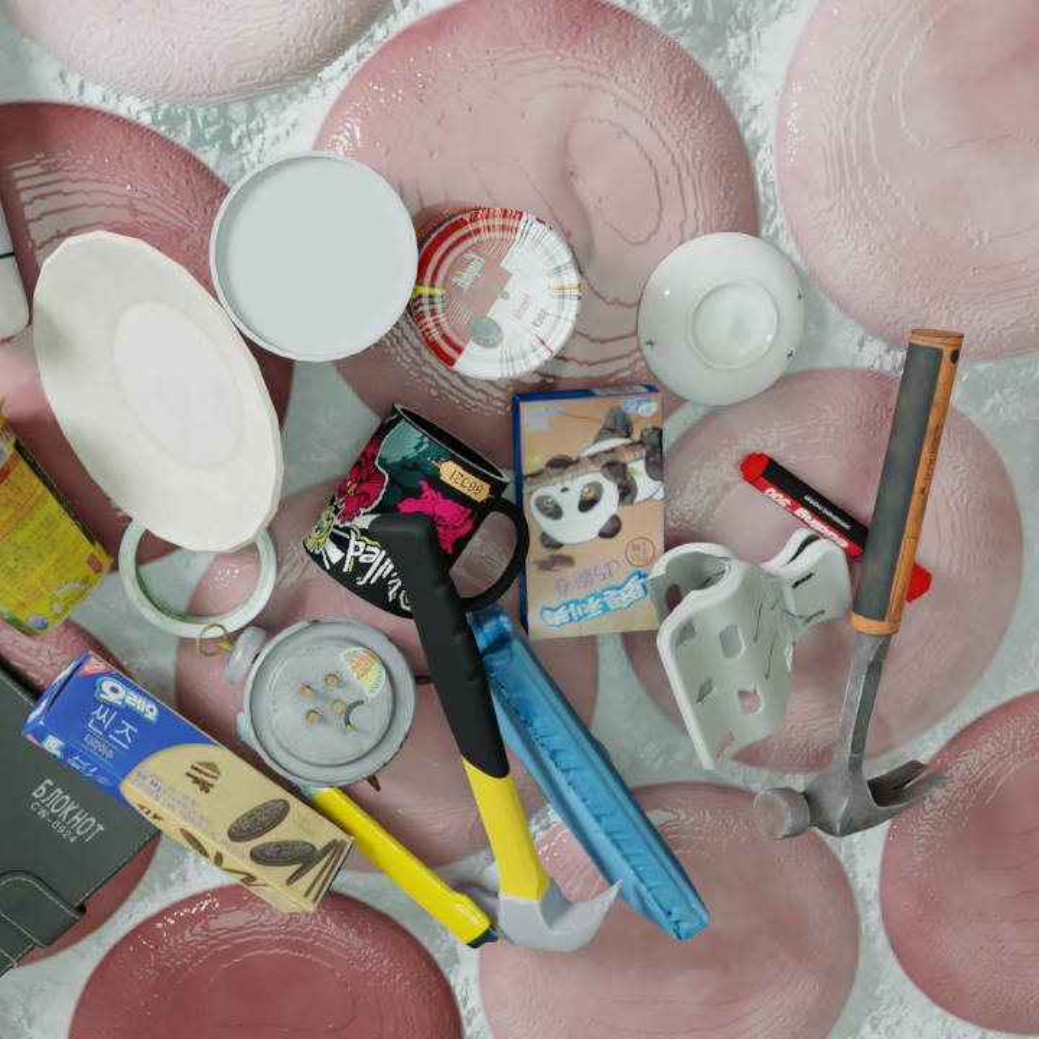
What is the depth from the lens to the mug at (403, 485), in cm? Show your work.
Edges: (349, 468), (516, 580)
True size across the line of sight ≈ 11.8 cm
Apparent size = √((516 − 349)² + (580 − 468)²) = 201 px
Focal length ≈ 1320 px
Depth = focal length × true size ÷ apparent size = 1320 × 11.8 ÷ 201 = 77.5 cm
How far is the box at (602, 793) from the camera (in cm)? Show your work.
Edges: (468, 616), (694, 935)
True size across the line of sight ≈ 24.4 cm
Apparent size = √((694 − 468)² + (935 − 616)²) = 391 px
Depth = focal length × true size ÷ apparent size = 1320 × 24.4 ÷ 391 = 82.4 cm
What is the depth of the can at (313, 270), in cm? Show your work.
Edges: (208, 257), (418, 257)
True size across the line of sight ≈ 11.1 cm
Apparent size = 418 − 208 = 210 px
Depth = focal length × true size ÷ apparent size = 1320 × 11.1 ÷ 210 = 69.8 cm
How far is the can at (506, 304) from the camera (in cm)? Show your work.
Edges: (495, 207), (495, 381)
True size across the line of sight ≈ 9.6 cm
Apparent size = 381 − 207 = 174 px
Depth = focal length × true size ÷ apparent size = 1320 × 9.6 ÷ 174 = 72.8 cm
